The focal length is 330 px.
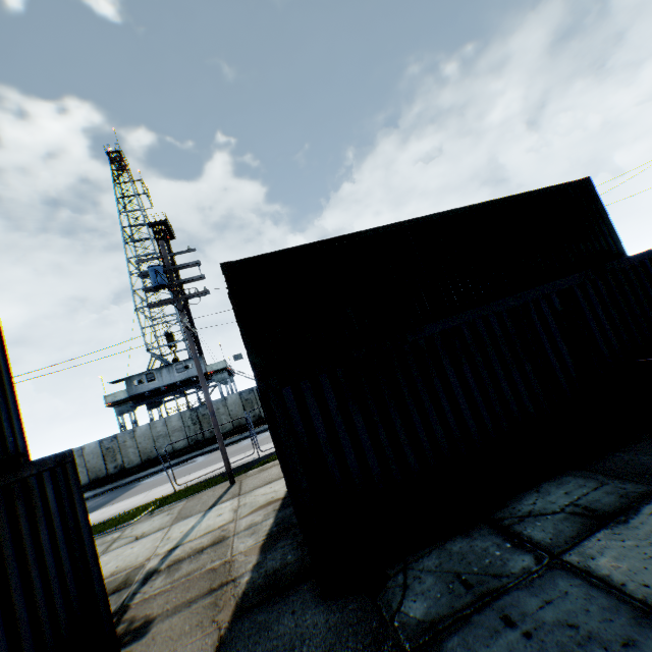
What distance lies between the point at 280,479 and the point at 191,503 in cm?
356

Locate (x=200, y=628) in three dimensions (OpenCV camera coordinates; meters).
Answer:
(-1.80, 4.31, 4.65)

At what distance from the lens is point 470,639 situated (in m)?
3.12

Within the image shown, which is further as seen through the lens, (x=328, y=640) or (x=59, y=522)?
(x=59, y=522)

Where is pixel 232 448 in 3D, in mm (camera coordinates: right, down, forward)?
(-6380, 8402, 22312)

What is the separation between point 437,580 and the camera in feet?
13.1

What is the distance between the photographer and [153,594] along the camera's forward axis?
605cm

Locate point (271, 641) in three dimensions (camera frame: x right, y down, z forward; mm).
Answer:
(-661, 3825, 3955)

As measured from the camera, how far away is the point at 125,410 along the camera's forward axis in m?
30.7

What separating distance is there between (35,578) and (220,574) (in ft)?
10.1

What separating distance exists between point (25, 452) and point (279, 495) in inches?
225

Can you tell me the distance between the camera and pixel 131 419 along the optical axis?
30.7 meters

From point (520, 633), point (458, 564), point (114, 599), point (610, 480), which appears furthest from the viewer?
point (114, 599)

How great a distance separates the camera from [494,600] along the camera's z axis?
3.45 metres

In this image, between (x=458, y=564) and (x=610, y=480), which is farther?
(x=610, y=480)

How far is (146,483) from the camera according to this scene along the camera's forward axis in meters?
20.5

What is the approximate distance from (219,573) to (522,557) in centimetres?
510

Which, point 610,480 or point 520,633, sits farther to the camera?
point 610,480

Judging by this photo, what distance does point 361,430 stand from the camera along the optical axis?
16.2 ft

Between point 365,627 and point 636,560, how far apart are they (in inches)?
115

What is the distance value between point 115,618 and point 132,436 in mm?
23879

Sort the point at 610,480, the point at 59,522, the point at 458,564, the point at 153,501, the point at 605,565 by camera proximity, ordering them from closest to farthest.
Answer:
the point at 605,565 → the point at 458,564 → the point at 59,522 → the point at 610,480 → the point at 153,501

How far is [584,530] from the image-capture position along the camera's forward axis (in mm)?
3980
